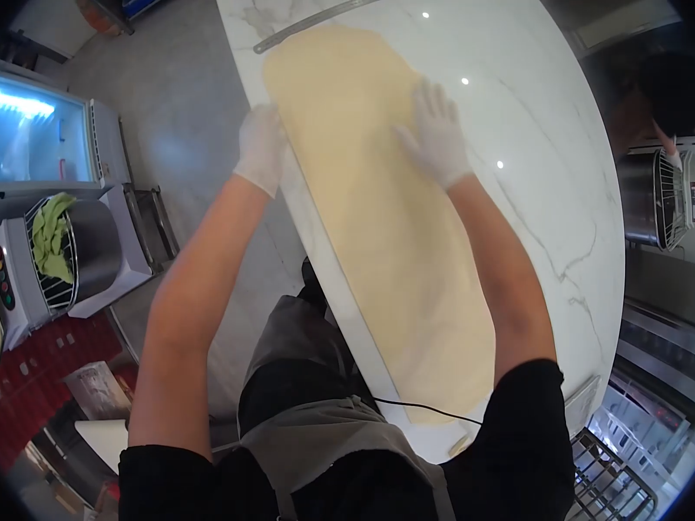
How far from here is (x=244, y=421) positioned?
0.44m

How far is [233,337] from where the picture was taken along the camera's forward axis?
147.4cm

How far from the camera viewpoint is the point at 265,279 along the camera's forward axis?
4.675ft

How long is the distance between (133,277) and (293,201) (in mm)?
882

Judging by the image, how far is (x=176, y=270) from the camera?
0.808 ft

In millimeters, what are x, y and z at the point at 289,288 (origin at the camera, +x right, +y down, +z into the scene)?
(-334, 161, 1502)

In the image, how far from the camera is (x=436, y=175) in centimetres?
36.8

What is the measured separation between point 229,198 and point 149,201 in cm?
124.5

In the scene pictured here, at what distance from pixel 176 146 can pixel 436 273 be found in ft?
4.80

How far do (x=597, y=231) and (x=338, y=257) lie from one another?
0.75 meters

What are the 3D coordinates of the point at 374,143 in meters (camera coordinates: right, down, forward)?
(0.046, -0.199, 0.420)

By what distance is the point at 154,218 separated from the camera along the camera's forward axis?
1131mm

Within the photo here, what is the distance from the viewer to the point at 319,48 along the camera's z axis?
36.8 cm

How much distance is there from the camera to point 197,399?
229 mm

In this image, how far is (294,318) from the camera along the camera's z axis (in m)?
0.69

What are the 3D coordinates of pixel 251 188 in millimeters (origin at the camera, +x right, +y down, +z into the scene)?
(-115, -85, 296)

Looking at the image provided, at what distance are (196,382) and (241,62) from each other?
0.53 meters
